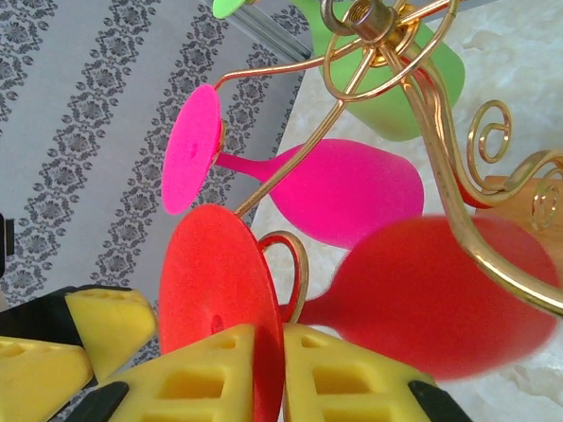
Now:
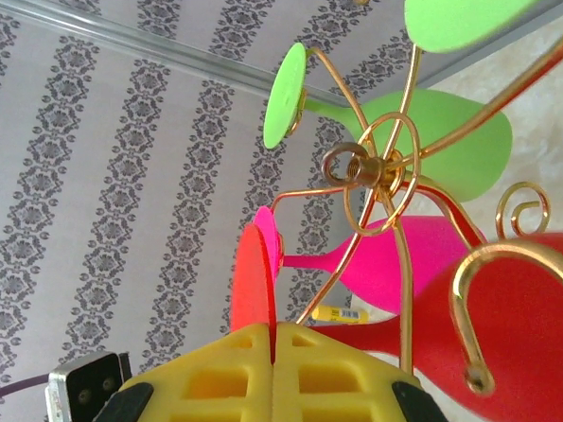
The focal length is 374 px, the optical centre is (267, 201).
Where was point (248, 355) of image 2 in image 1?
on the gripper
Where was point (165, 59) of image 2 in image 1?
out of view
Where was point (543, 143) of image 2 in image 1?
[463, 113]
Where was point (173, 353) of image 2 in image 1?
[45, 263]
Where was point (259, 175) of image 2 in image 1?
[178, 87]
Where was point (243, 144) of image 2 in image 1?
[167, 48]
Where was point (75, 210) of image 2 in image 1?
out of view
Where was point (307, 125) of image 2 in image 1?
[239, 47]
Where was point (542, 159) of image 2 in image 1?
[458, 127]
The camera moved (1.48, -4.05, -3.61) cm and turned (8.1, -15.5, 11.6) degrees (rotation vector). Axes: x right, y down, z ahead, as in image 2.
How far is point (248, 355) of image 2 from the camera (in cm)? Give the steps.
Same point in image 1: it moves with the camera, so can't triangulate
Depth ≈ 7.3 cm
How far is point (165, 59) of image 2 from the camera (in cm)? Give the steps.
Same point in image 1: out of view, so can't triangulate
Depth ≈ 73.1 cm
